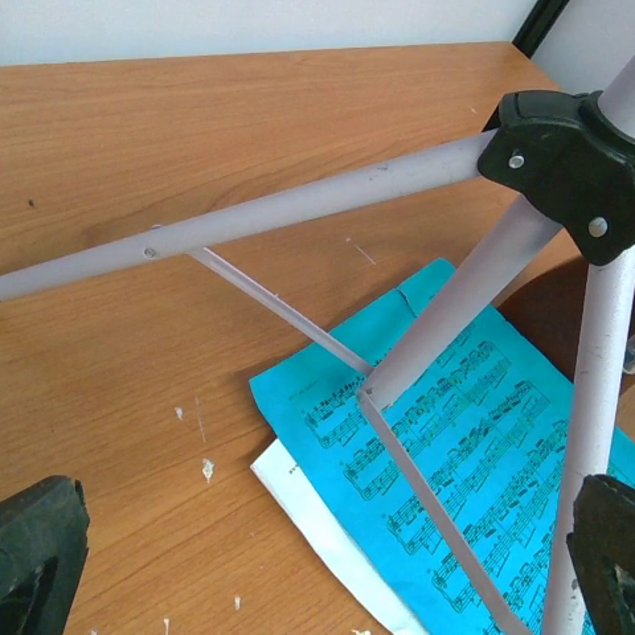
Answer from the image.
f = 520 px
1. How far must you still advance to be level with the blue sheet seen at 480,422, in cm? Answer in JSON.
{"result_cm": 23.1}
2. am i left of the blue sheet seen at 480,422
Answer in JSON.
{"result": true}
